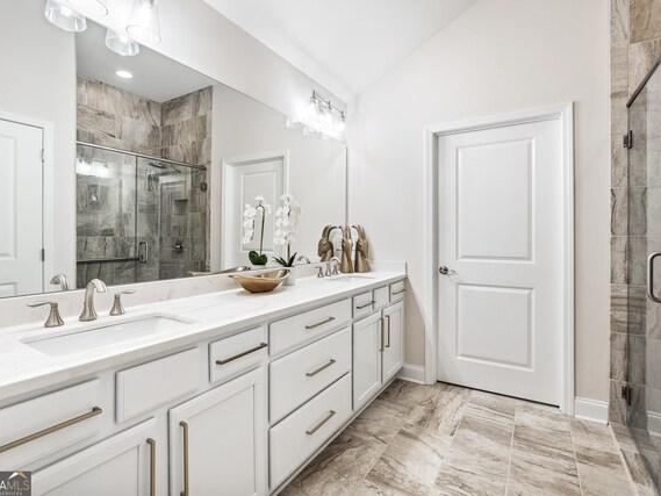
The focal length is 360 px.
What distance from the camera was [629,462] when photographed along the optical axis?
71.7 inches

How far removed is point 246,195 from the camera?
214 centimetres

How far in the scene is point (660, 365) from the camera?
167cm

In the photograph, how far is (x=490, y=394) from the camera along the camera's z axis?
2625 mm

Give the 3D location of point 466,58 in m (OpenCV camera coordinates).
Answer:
(0.99, -1.38, 2.62)

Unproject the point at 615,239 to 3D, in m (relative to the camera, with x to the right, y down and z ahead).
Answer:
(1.71, -0.05, 2.16)

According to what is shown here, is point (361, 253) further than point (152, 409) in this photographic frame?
Yes

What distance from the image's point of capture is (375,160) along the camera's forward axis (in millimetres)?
2986

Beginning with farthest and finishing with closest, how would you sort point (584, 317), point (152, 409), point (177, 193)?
point (584, 317) > point (177, 193) > point (152, 409)

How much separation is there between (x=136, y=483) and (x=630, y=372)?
8.28ft

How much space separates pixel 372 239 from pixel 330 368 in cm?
140

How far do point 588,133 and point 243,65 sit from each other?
7.05 feet

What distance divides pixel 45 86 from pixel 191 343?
1.08m

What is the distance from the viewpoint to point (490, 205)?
2596mm

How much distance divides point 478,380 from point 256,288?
1.85m

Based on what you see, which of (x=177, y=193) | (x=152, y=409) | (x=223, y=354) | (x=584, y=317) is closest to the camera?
(x=152, y=409)

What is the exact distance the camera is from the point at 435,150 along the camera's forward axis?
9.11 ft

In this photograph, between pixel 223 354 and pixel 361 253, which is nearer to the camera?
pixel 223 354

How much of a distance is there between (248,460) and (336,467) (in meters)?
0.66

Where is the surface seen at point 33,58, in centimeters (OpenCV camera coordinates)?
(-106, -67, 127)

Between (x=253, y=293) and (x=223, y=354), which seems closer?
(x=223, y=354)

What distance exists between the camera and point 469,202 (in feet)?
8.77

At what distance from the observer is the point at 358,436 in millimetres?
2065
